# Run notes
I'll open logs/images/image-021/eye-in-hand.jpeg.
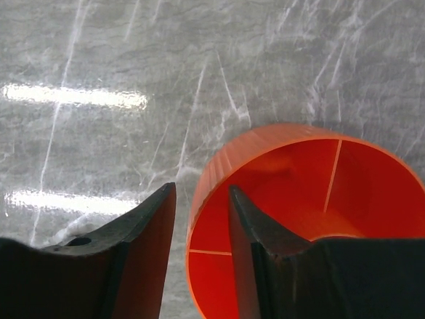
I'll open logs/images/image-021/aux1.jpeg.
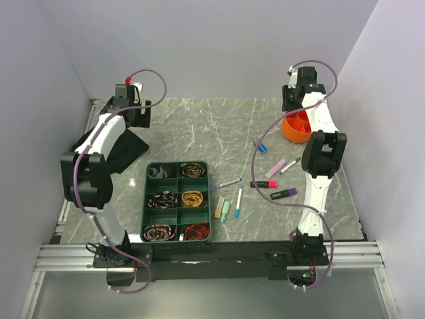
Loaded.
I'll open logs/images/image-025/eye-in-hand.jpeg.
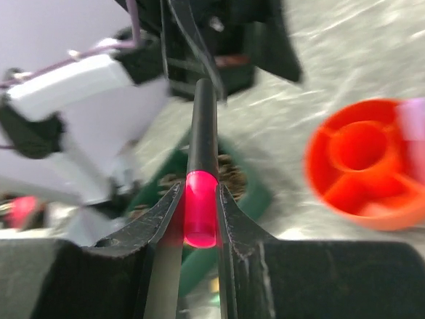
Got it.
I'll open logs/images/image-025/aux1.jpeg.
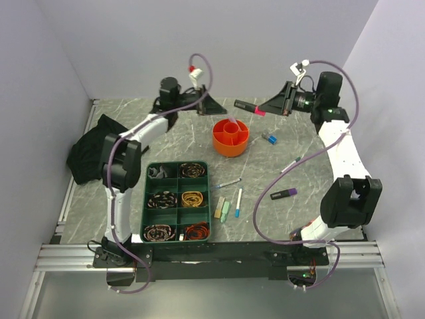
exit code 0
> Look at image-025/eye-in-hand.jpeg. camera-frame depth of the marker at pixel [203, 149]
16.0 cm
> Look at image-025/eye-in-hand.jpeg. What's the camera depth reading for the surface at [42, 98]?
41.7 cm
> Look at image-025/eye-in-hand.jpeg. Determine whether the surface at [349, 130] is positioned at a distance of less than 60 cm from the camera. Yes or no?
Yes
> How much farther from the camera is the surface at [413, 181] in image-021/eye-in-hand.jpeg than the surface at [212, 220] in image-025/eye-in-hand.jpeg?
6.5 cm
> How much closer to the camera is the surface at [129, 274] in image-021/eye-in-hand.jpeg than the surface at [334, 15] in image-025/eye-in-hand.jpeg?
48.5 cm
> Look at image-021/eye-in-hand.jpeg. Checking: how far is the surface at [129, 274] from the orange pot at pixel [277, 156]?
18.8 cm
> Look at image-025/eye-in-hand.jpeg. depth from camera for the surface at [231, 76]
68.4 cm
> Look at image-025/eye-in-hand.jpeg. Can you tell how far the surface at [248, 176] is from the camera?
45.5 cm
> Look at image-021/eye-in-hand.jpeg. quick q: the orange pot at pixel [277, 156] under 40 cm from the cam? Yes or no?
Yes
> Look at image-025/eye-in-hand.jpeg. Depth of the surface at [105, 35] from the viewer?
76.3 cm
